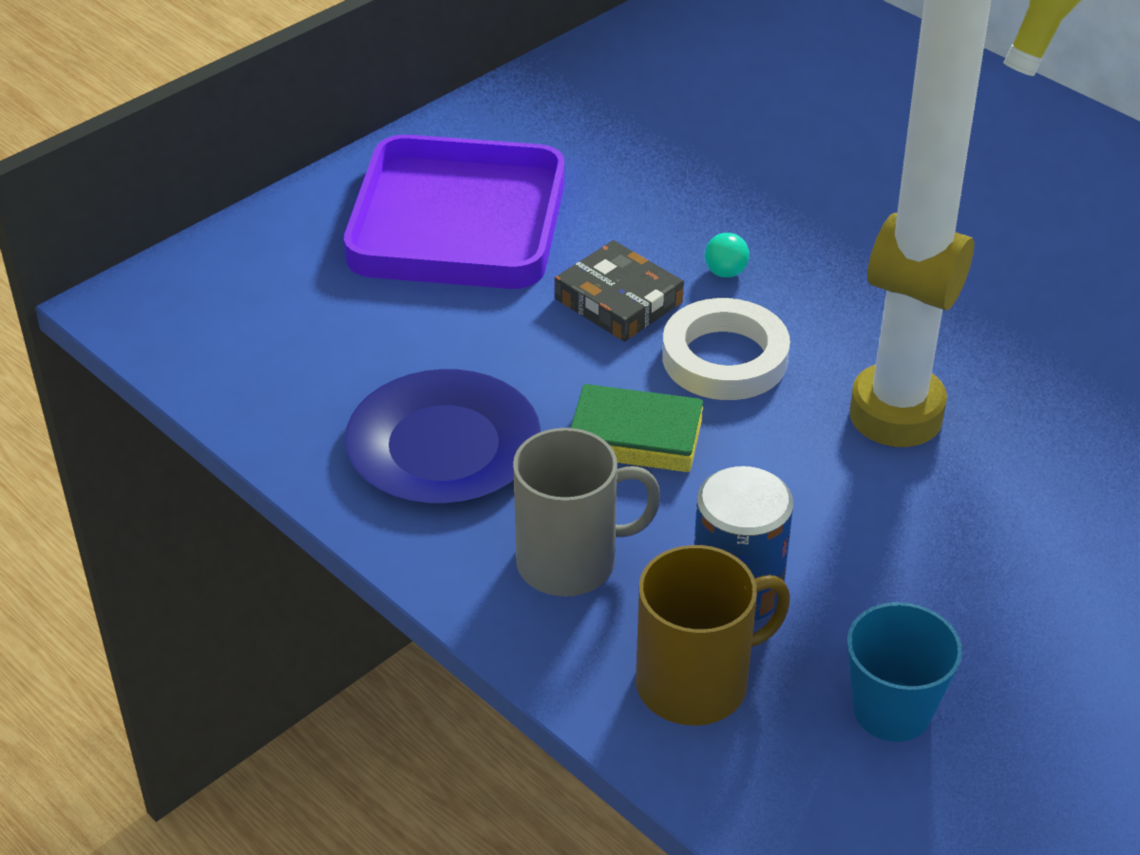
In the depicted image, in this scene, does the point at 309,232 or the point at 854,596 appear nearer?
the point at 854,596

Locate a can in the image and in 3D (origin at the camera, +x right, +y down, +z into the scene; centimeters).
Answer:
(748, 523), at (13.5, 7.3, 142.6)

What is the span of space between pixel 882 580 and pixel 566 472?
27.1 cm

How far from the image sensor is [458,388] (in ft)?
5.538

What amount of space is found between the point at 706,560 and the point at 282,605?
100.4 cm

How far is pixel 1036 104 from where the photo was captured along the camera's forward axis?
80.29 inches

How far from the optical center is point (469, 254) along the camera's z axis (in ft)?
6.047

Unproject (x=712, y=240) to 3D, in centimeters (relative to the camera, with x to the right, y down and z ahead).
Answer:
(13.6, -17.9, 180.4)

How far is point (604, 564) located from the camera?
151.7 cm

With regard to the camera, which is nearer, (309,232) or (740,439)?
(740,439)

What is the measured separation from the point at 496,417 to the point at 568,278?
0.183 meters

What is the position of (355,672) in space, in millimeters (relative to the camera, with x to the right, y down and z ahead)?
(-284, 324, 2498)

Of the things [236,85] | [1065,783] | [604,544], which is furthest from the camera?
[236,85]

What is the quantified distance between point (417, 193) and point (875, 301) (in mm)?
478

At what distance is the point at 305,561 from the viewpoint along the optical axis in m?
2.297

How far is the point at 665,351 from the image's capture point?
5.613 ft

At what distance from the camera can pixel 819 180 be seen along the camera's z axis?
193.8cm

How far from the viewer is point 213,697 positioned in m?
2.301

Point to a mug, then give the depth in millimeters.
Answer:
(571, 527), 1466 millimeters
